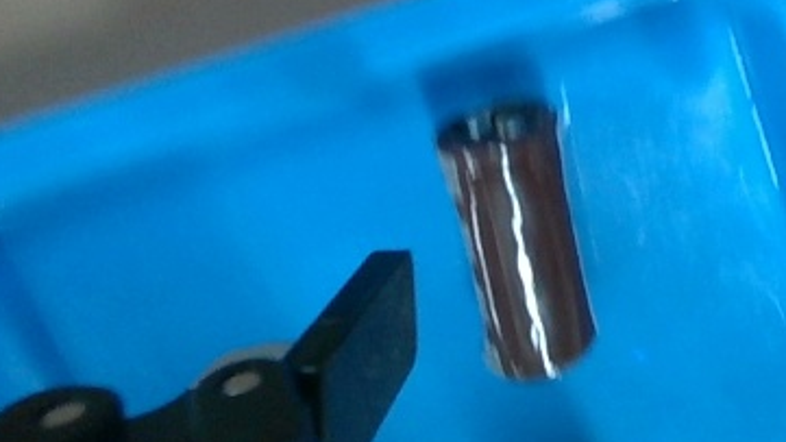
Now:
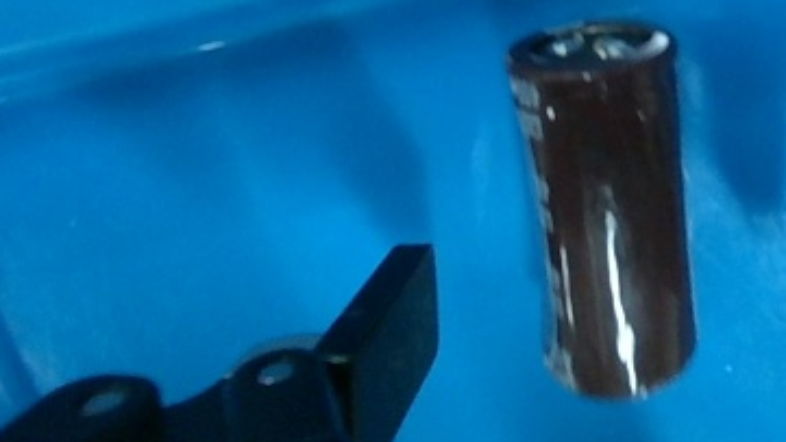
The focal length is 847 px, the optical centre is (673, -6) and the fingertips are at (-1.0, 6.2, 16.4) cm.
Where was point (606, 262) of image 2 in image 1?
[518, 281]
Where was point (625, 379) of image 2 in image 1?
[542, 364]
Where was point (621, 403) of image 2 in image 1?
[543, 383]
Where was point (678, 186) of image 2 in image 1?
[570, 218]
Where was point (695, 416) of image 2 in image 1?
[608, 389]
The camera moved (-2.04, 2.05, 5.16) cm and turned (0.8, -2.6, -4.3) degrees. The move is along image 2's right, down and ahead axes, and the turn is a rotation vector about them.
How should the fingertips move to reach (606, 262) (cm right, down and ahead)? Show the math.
In image 1: (518, 281)
Lens distortion: small
Without the rotation = (518, 281) rotated by (-0.8, 2.6, 4.3) degrees = (535, 281)
Shift in x = 535 - 606 = -71 px
Pixels from centre = 535 - 673 = -138 px
Depth = (focal length * move right - pixels from centre * move ahead) / shift = (847 * (-2.04) - (-138) * 5.16) / (-71) = (-1727.88 - (-712.08)) / (-71) = -1015.8 / (-71) = 14.3 cm
Right of the camera = (x - centre x) * depth / focal length = (606 - 673) * 14.3 / 847 = -1.1 cm
Down from the camera = (y - centre y) * depth / focal length = (262 - (-6)) * 14.3 / 847 = 4.5 cm
Offset = (right, down, depth) - fingertips = (-1.1, 4.5, 14.3) - (-1.0, 6.2, 16.4) = (-0.1, -1.7, -2.1) cm
Would closing now pinch that exact spot? no
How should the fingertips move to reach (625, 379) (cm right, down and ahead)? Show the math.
In image 1: (542, 364)
Lens distortion: small
Without the rotation = (542, 364) rotated by (-0.8, 2.6, 4.3) degrees = (553, 366)
Shift in x = 553 - 625 = -72 px
Pixels from centre = 553 - 673 = -120 px
Depth = (focal length * move right - pixels from centre * move ahead) / shift = (847 * (-2.04) - (-120) * 5.16) / (-72) = (-1727.88 - (-619.2)) / (-72) = -1108.68 / (-72) = 15.4 cm
Right of the camera = (x - centre x) * depth / focal length = (625 - 673) * 15.4 / 847 = -0.9 cm
Down from the camera = (y - centre y) * depth / focal length = (379 - (-6)) * 15.4 / 847 = 7.0 cm
Offset = (right, down, depth) - fingertips = (-0.9, 7.0, 15.4) - (-1.0, 6.2, 16.4) = (0.1, 0.8, -1.0) cm
Would closing now pinch that exact spot? yes
